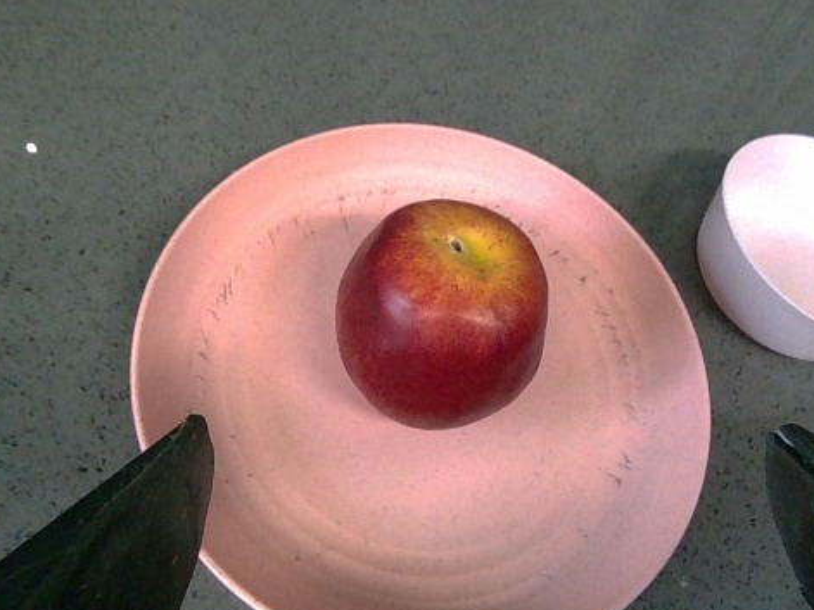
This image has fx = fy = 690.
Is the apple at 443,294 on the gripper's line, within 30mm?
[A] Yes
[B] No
B
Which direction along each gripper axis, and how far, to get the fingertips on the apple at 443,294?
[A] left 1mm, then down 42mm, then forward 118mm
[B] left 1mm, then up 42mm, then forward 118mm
A
